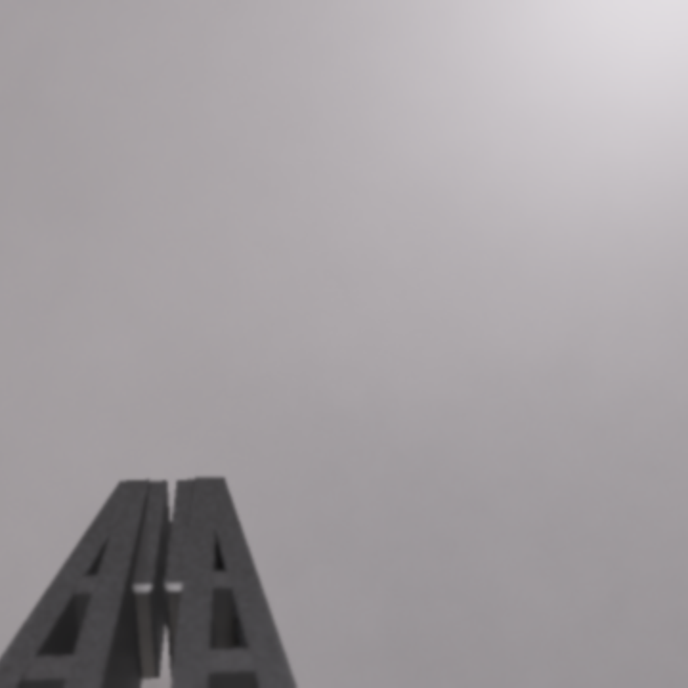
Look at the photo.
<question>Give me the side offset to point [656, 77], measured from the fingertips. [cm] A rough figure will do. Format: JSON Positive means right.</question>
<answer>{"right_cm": 9}</answer>
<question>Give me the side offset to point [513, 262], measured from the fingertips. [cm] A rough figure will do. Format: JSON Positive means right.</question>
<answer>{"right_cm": 6}</answer>
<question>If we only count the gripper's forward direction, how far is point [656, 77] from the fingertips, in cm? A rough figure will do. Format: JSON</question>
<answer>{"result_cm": 9}</answer>
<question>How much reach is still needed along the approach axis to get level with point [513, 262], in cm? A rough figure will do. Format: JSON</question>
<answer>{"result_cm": 8}</answer>
